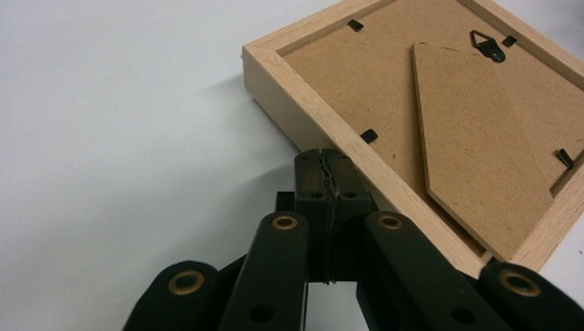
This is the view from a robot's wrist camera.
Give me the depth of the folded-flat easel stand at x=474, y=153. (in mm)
95 mm
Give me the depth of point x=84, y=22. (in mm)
153 mm
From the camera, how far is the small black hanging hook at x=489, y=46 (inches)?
5.0 in
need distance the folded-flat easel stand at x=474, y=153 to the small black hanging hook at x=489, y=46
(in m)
0.064 m
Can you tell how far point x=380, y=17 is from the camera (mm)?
129 mm
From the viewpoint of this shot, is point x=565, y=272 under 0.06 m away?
no
